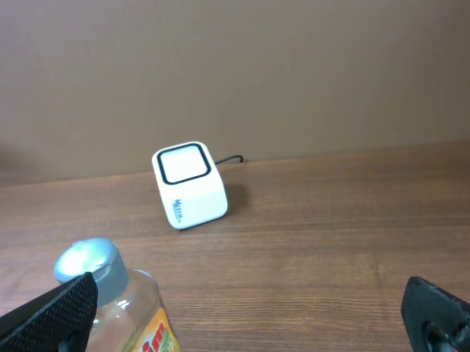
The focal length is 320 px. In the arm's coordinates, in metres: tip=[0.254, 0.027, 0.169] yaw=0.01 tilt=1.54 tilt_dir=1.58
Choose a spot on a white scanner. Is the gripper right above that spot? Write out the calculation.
White scanner: pixel (190, 184)
Where the gripper would land: below the image
Gap right in the image ≈ -0.104 m
Gap up in the image ≈ 0.328 m
Image right, in the arm's axes = (cos(yaw), sin(yaw)) = (cos(0.01), sin(0.01)) = (1.000, 0.010)
Image up, in the arm's axes = (-sin(yaw), cos(yaw)) = (-0.010, 1.000)
Move = gap right * image right + gap up * image up = -0.104 * (1.000, 0.010) + 0.328 * (-0.010, 1.000) = (-0.107, 0.327) m
New position = tip + move = (0.254, 0.027) + (-0.107, 0.327) = (0.147, 0.354) m
Length of the move = sqrt((-0.107)^2 + 0.327^2) = 0.344 m
Lined up (within 0.02 m)? 0.344 >= 0.02, so no
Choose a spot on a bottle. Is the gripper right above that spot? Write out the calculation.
Bottle: pixel (131, 328)
Where the gripper would land: below the image
Gap right in the image ≈ -0.074 m
Gap up in the image ≈ 0.045 m
Image right, in the arm's axes = (cos(yaw), sin(yaw)) = (cos(0.01), sin(0.01)) = (1.000, 0.010)
Image up, in the arm's axes = (-sin(yaw), cos(yaw)) = (-0.010, 1.000)
Move = gap right * image right + gap up * image up = -0.074 * (1.000, 0.010) + 0.045 * (-0.010, 1.000) = (-0.074, 0.044) m
New position = tip + move = (0.254, 0.027) + (-0.074, 0.044) = (0.180, 0.071) m
Length of the move = sqrt((-0.074)^2 + 0.044^2) = 0.086 m
Lined up (within 0.02 m)? 0.086 >= 0.02, so no
